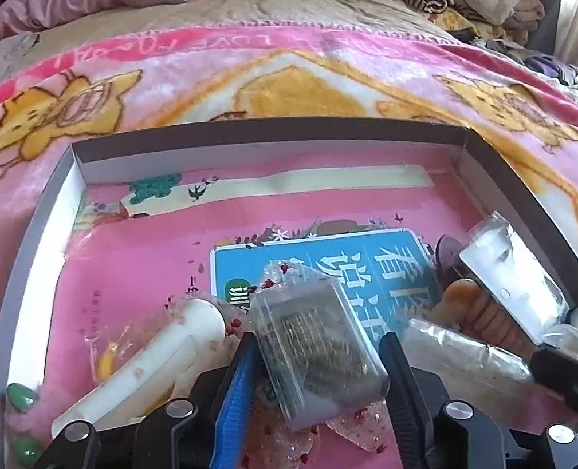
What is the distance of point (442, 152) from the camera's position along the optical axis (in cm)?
25.6

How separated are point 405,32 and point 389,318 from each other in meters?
0.639

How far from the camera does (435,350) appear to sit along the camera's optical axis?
0.138 metres

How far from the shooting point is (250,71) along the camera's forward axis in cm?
37.9

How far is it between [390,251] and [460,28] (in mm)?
1511

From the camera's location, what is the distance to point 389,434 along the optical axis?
121 millimetres

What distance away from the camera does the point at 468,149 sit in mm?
251

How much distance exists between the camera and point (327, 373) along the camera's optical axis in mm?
100

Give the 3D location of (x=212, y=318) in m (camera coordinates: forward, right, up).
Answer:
(0.116, -0.026, -0.028)

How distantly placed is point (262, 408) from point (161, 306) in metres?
0.081

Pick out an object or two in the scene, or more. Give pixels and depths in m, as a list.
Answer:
- shallow grey-rimmed box (498, 168): 0.225 m

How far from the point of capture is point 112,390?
3.74 inches

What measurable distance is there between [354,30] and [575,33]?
1.391 meters

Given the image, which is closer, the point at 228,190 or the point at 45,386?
the point at 45,386

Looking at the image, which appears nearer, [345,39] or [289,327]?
[289,327]

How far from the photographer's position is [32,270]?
0.482 ft

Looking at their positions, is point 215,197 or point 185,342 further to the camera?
point 215,197

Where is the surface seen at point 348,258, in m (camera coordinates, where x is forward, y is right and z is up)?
(0.192, 0.032, -0.013)
